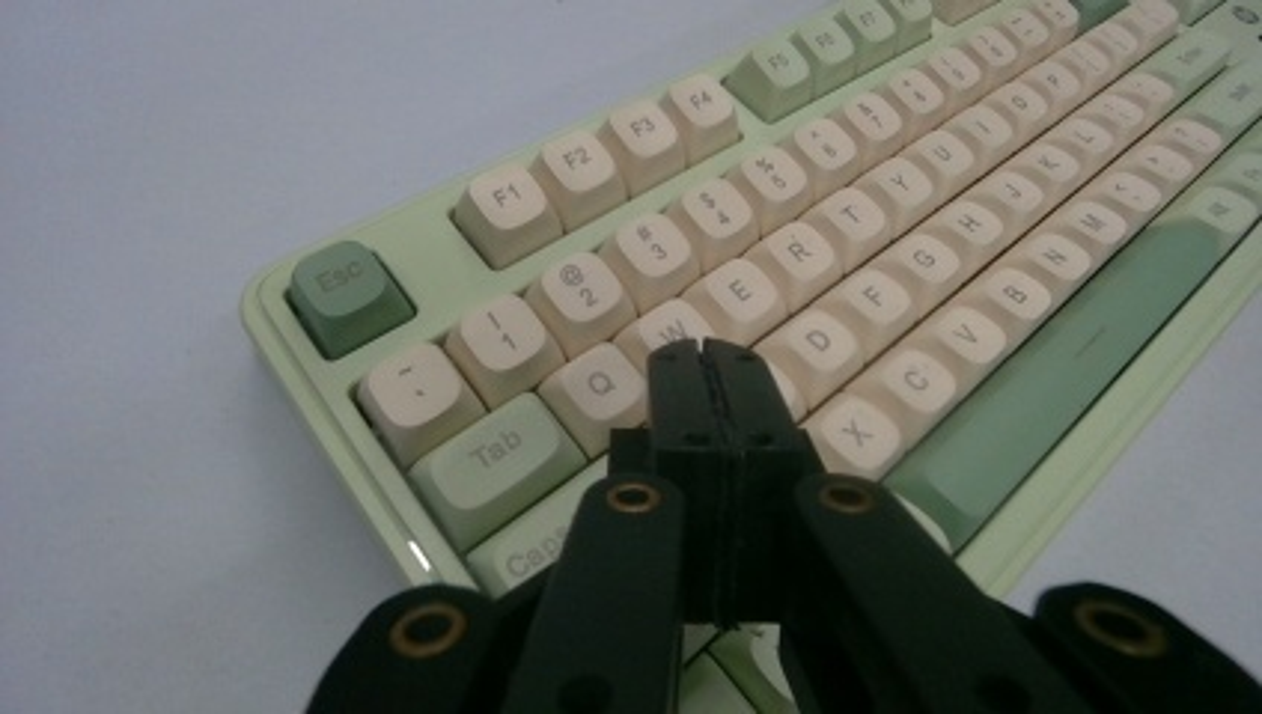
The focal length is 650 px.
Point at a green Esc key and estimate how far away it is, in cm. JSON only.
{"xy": [352, 304], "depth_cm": 12.2}
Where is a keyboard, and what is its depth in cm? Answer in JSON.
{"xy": [930, 200], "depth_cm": 16.1}
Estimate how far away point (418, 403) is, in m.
0.115
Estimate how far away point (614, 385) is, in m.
0.124
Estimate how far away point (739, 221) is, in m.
0.146
